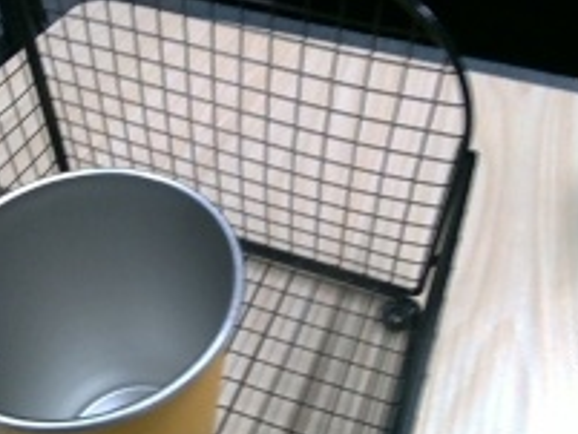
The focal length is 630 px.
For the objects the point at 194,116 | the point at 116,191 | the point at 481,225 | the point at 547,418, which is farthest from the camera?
the point at 194,116

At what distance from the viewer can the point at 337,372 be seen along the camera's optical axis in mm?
287

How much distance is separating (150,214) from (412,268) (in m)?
0.174

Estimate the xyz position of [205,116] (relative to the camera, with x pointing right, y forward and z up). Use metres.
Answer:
(-0.057, 0.415, 0.068)

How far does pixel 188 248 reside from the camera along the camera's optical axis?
19.8 cm

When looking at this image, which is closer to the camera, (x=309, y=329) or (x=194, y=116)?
(x=309, y=329)

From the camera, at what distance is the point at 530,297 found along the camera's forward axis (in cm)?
32.2

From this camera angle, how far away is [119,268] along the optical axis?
0.718ft

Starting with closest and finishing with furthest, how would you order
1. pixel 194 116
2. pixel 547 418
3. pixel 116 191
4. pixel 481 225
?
pixel 116 191
pixel 547 418
pixel 481 225
pixel 194 116

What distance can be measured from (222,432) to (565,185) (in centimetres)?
24.8

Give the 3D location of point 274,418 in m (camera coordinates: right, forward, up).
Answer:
(-0.007, 0.270, -0.086)

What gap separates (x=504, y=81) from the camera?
455 millimetres

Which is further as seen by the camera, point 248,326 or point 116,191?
point 248,326

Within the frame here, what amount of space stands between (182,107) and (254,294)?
16.8 centimetres

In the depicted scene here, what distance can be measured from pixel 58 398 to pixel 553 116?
0.351 metres

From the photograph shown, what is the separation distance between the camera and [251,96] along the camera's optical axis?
433 mm

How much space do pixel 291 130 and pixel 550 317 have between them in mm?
187

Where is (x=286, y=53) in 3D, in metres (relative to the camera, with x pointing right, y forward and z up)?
(-0.003, 0.470, 0.124)

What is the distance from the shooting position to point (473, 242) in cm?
34.6

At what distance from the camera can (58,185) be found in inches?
7.39

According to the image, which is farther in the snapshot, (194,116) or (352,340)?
(194,116)

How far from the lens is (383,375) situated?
0.287m

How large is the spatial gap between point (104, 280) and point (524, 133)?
0.299 metres
